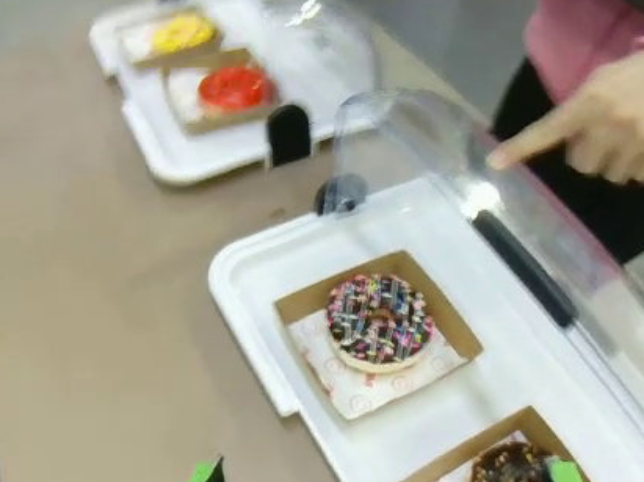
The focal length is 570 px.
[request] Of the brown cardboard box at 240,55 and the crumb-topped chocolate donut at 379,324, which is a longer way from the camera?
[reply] the brown cardboard box
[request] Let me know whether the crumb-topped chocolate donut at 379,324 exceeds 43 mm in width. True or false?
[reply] true
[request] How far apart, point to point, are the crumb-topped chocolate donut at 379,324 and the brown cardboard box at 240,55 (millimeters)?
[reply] 470 mm
